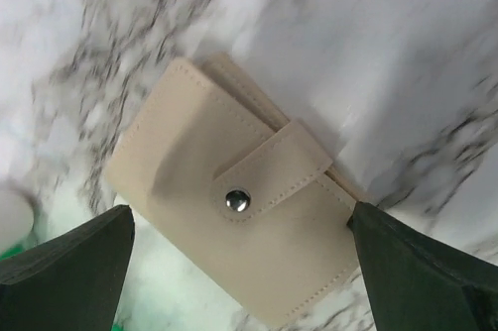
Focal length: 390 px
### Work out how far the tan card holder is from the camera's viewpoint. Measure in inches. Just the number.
5.7

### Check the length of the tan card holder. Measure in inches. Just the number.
4.2

